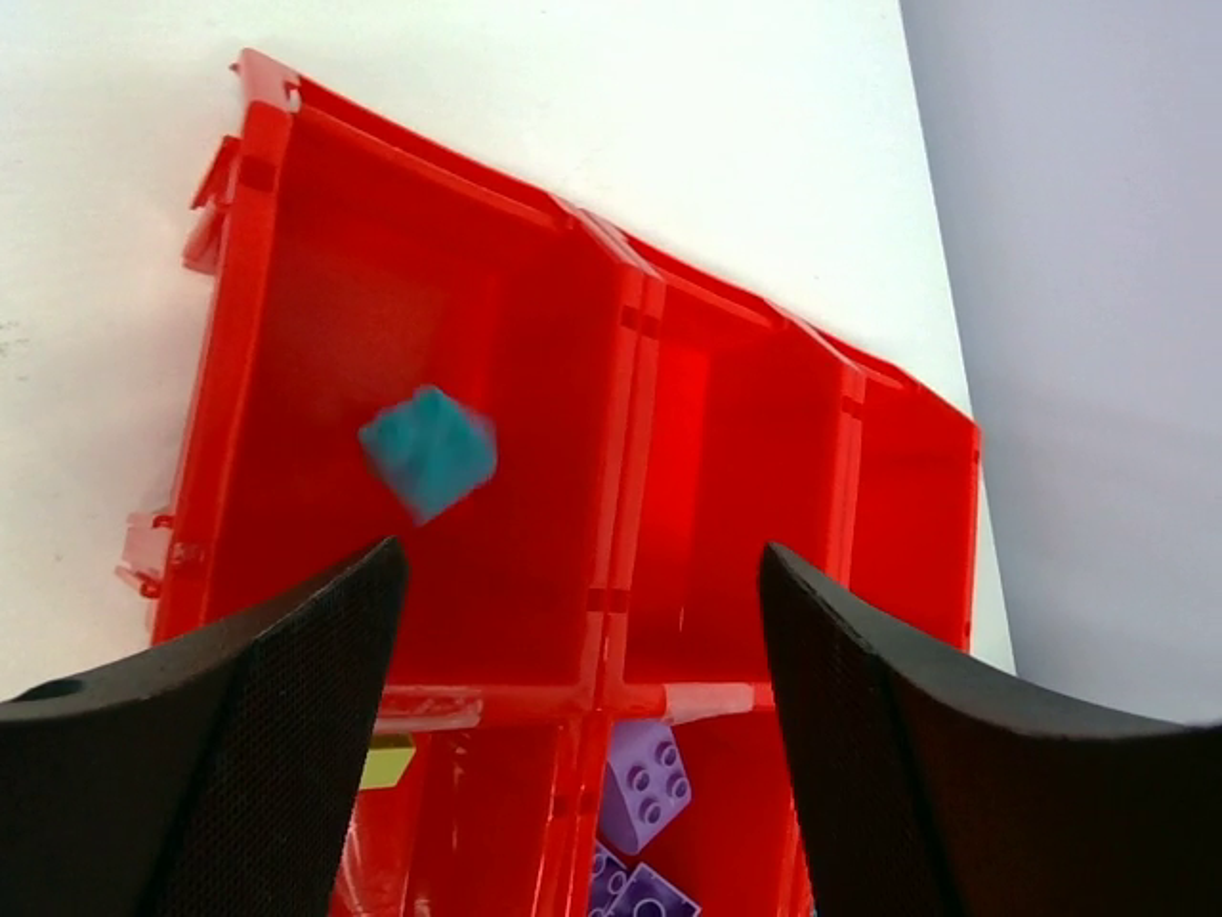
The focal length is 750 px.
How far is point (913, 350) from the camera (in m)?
0.492
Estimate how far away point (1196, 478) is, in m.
0.486
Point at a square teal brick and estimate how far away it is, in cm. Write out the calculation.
Pixel: (426, 444)
Edge pixels: (383, 481), (476, 416)
Size in the image = sqrt((476 - 383)**2 + (481 - 416)**2) = 113 px
True size ~ 3.8 cm
Depth = focal length * true size / size in the image = 750 * 3.8 / 113 = 25.2 cm
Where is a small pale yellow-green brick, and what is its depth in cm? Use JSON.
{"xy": [388, 759], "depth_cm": 23.5}
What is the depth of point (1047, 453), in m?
0.546
